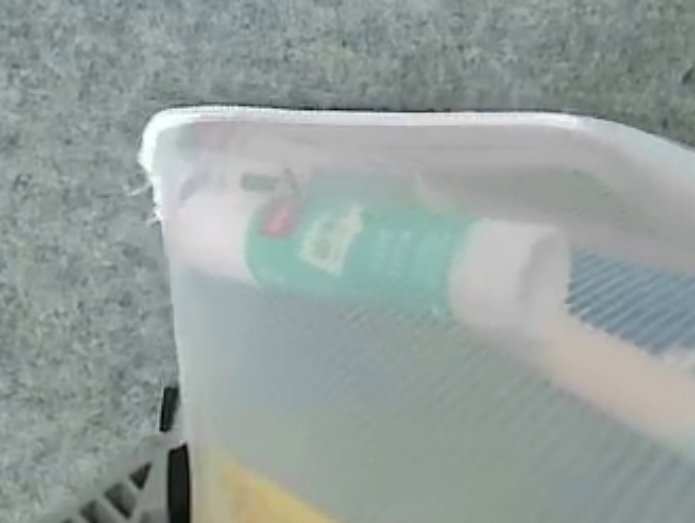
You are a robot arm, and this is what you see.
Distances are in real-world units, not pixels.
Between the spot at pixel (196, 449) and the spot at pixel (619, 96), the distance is 20.6 centimetres.
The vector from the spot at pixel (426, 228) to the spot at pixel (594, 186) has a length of 4.1 centimetres.
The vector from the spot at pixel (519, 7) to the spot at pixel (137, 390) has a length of 14.5 centimetres.
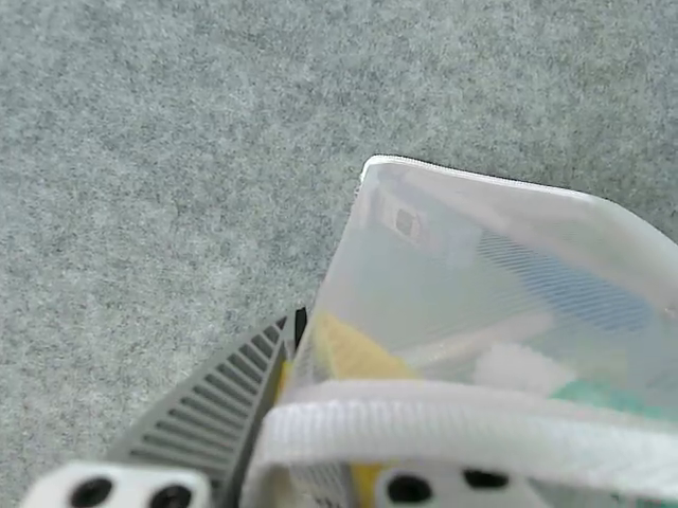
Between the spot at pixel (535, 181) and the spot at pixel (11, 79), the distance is 25.0 centimetres.
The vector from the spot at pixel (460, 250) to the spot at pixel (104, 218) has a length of 16.2 centimetres.
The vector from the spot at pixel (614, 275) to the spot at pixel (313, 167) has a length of 13.9 centimetres.
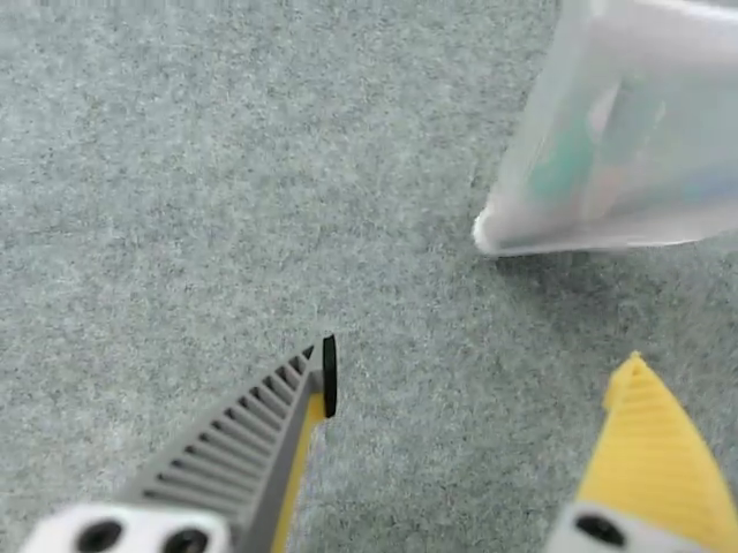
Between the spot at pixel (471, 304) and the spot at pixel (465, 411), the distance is 6.2 centimetres.
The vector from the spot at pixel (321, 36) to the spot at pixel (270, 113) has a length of 6.0 centimetres.
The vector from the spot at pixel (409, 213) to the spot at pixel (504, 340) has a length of 9.4 centimetres.
